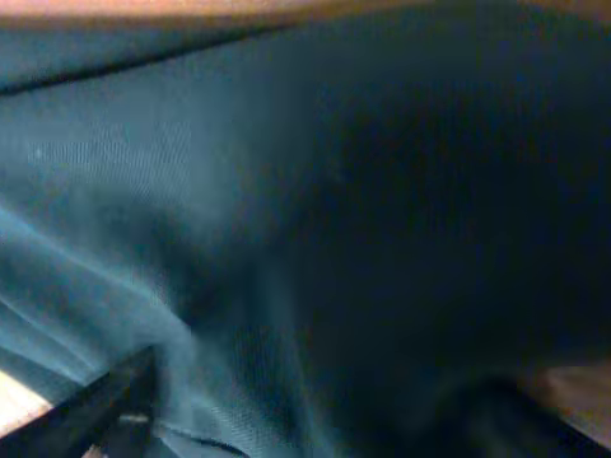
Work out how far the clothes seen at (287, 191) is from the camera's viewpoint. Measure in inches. The clothes seen at (287, 191) sits about 4 inches away.
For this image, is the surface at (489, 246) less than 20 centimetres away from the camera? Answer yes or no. yes
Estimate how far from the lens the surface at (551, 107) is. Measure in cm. Roughly 7 centimetres.
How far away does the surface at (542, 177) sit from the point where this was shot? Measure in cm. Roughly 7 centimetres.
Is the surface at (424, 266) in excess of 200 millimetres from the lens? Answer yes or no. no
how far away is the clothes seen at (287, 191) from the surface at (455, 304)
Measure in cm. Roughly 5 centimetres.
